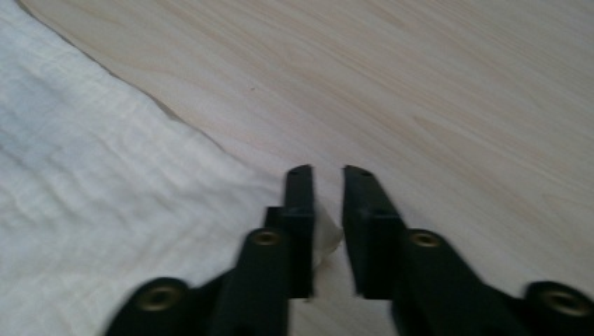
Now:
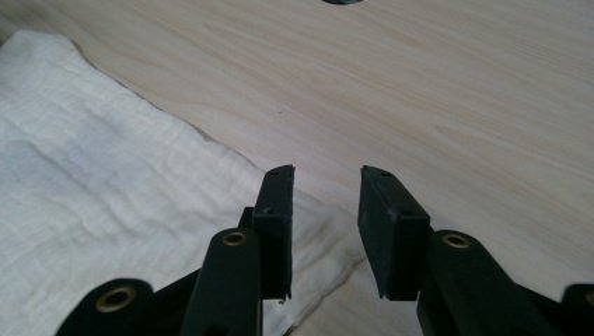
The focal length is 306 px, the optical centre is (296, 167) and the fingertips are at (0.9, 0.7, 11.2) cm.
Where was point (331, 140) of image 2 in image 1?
[306, 124]
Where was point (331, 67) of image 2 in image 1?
[310, 42]
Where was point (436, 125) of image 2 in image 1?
[414, 115]
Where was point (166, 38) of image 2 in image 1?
out of view
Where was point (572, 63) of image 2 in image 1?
[547, 61]
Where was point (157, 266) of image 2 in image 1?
[105, 257]
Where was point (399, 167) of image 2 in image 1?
[374, 157]
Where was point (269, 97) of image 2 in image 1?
[241, 70]
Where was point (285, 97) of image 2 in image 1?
[258, 71]
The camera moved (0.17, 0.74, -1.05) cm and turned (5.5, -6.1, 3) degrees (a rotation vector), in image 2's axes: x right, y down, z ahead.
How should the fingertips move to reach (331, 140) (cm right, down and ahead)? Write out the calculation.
Same point in image 1: (306, 124)
Lens distortion: small
With the camera's turn undone = (306, 124) rotated by (-5.5, 6.1, -3) degrees = (337, 152)
Parallax in y = 152 - 140 = 12 px
Pixels from centre = 152 - 167 = -15 px
Depth = (focal length * move down - pixels from centre * move ahead) / parallax = (306 * 0.74 - (-15) * (-1.05)) / 12 = (226.44 - 15.75) / 12 = 210.69 / 12 = 17.6 cm
Right of the camera = (x - centre x) * depth / focal length = (331 - 296) * 17.6 / 306 = 2.0 cm
Down from the camera = (y - centre y) * depth / focal length = (140 - 167) * 17.6 / 306 = -1.6 cm
From the fingertips = (right, down, depth) - fingertips = (2.0, -1.6, 17.6) - (0.9, 0.7, 11.2) = (1.1, -2.3, 6.4) cm
Between the fingers? no
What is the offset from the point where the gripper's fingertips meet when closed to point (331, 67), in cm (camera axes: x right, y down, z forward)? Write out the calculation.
Same point in image 1: (310, 42)
Lens distortion: small
With the camera's turn undone = (310, 42) rotated by (-5.5, 6.1, -3) degrees = (336, 73)
Parallax in y = 73 - 67 = 6 px, too small to triangulate
Depth ~ 19.8 cm
Right of the camera = (x - centre x) * depth / focal length = (331 - 296) * 19.8 / 306 = 2.3 cm
Down from the camera = (y - centre y) * depth / focal length = (67 - 167) * 19.8 / 306 = -6.5 cm
From the fingertips = (right, down, depth) - fingertips = (2.3, -6.5, 19.8) - (0.9, 0.7, 11.2) = (1.4, -7.2, 8.6) cm
Between the fingers? no
